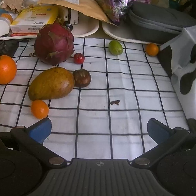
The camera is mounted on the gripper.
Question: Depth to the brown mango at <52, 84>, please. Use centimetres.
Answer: Around 20.2 cm

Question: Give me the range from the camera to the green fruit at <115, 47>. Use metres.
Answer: Around 0.291 m

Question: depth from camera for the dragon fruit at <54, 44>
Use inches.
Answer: Around 8.8 in

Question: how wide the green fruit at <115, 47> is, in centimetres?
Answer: Around 2.9 cm

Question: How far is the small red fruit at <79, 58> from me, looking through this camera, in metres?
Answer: Around 0.268 m

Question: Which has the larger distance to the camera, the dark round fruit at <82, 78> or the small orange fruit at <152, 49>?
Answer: The small orange fruit

